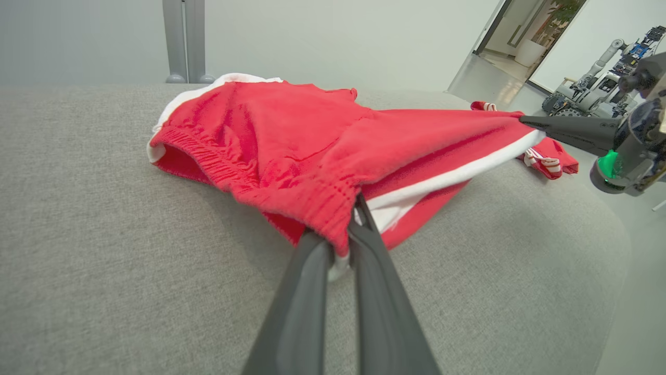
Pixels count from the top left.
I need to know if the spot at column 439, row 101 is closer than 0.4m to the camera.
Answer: no
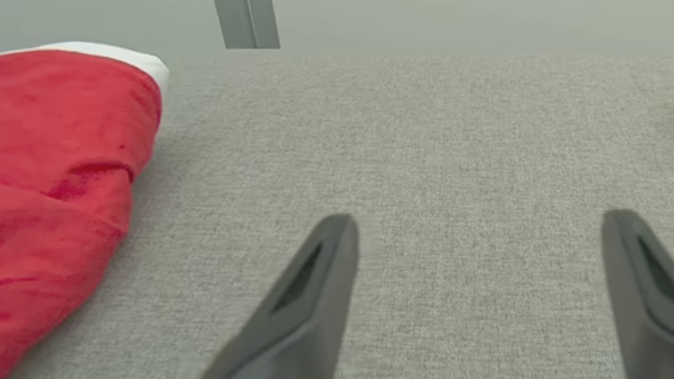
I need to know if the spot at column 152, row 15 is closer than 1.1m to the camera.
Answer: yes
